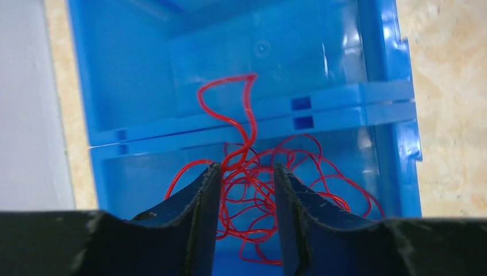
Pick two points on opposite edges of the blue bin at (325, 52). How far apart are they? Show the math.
Physical size ≈ 23.7 cm
Edge pixels: (79, 73), (397, 28)
Size in the image = sqrt((397 - 79)^2 + (73 - 28)^2) = 321 px
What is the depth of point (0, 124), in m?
0.336
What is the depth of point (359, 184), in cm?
22.9
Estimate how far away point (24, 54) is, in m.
0.370
